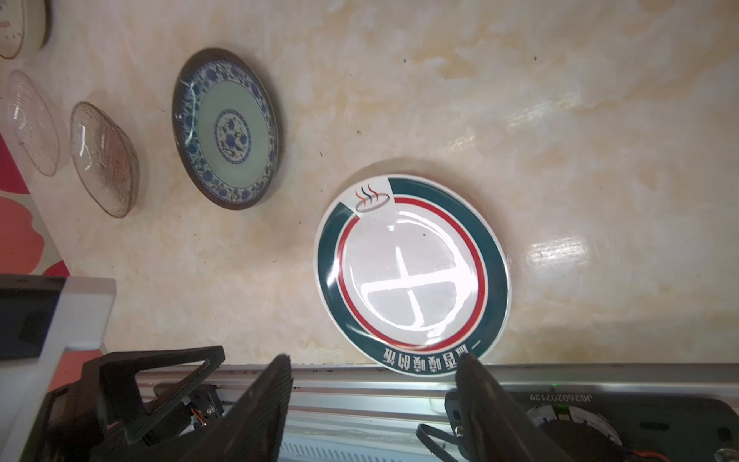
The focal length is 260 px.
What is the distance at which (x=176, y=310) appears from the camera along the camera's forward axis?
16.98 inches

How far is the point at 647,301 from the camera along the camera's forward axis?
0.180m

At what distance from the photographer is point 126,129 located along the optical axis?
0.363 meters

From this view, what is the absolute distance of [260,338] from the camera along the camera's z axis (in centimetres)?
36.1

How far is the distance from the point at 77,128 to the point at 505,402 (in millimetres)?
635

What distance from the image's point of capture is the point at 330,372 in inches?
12.79

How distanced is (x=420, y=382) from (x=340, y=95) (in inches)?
11.03

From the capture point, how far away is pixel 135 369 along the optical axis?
0.643 feet

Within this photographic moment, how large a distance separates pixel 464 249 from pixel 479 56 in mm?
134

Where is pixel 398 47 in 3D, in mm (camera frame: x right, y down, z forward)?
(19, -126, 202)

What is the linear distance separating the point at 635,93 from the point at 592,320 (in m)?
0.149

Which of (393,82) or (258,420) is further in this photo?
(393,82)

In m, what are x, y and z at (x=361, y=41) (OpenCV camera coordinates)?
(-0.010, -0.137, 0.211)

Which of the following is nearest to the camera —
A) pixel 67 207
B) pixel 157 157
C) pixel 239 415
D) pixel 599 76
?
pixel 239 415

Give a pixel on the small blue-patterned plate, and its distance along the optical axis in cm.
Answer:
(225,129), 28.6 cm

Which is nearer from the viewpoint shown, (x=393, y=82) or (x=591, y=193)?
(x=591, y=193)

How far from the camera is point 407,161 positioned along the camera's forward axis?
221 mm

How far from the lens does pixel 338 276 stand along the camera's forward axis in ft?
0.884
